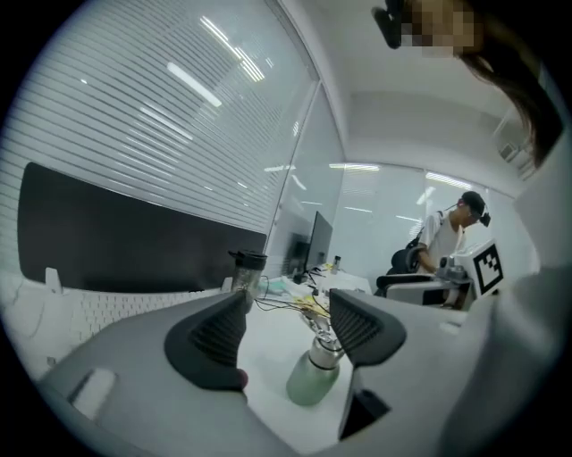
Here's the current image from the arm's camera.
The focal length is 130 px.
Seen from the camera, the point at <246, 137> lies at a depth of 0.463 metres.
The direct distance between the point at <319, 302> and the point at <293, 286> works out to 0.170 metres.
The point at <264, 186> is at a depth of 0.609 metres.
As the crow flies, the point at <246, 137> to the point at <393, 228> is 1.824 metres.
The actual distance between the point at <176, 240> and the point at <264, 186> is close to 0.427 metres.
From where the picture was taken, the point at <319, 302> is about 0.555 metres away.
Looking through the camera, the point at <176, 240> is about 0.298 metres away.
The camera sees the point at <393, 228> at a depth of 1.437 metres.
